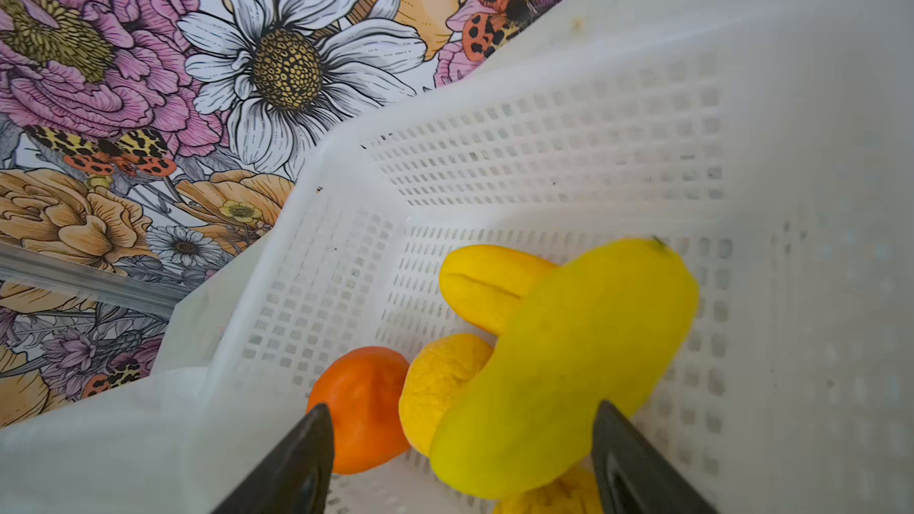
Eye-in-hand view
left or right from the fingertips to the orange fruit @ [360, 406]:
left
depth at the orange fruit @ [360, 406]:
204 mm
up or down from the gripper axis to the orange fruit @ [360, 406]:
down
